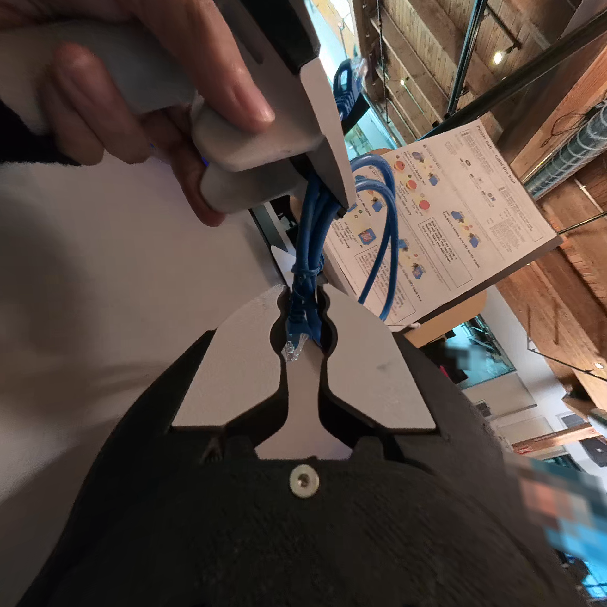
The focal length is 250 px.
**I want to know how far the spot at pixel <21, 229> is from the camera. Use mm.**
149 mm

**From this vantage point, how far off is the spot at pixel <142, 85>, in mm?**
100 mm

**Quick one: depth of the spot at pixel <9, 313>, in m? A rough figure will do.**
0.13 m

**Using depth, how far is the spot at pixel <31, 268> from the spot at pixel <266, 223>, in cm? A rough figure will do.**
46 cm

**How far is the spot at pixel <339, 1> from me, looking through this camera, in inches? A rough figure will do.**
191 in

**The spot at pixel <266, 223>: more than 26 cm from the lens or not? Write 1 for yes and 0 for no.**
1

